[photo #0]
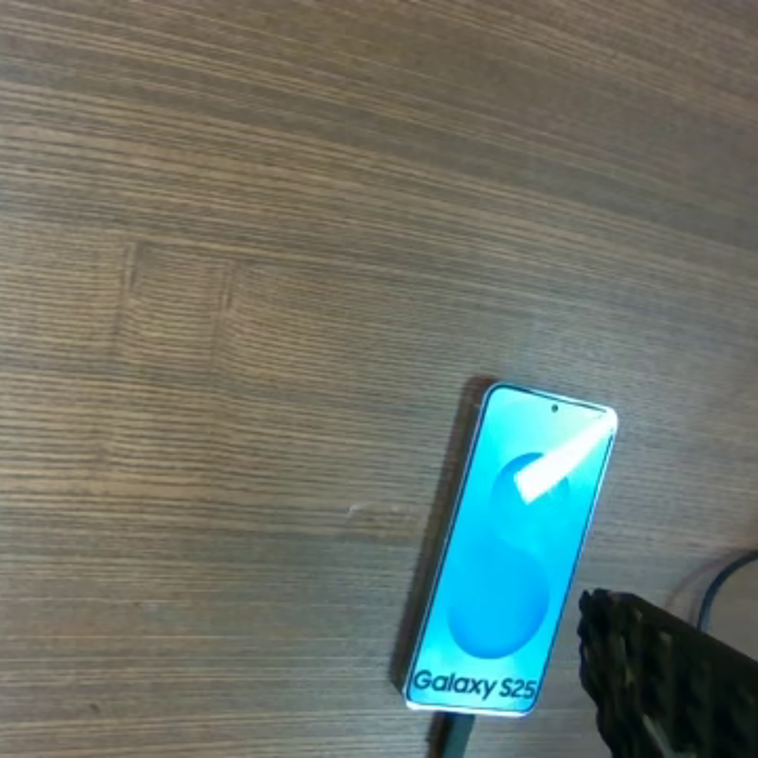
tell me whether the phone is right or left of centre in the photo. right
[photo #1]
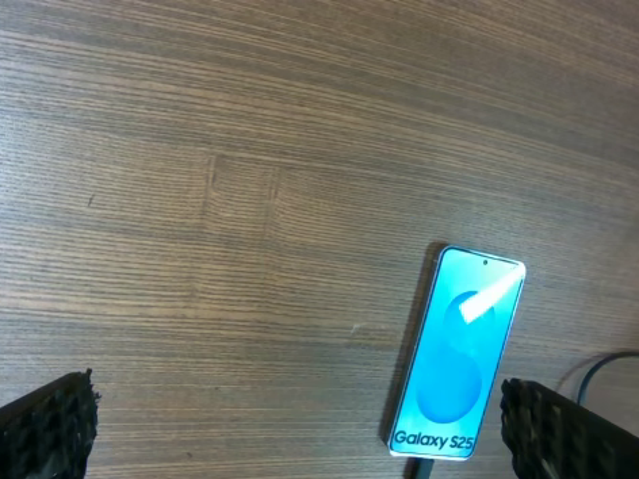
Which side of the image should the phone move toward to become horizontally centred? left
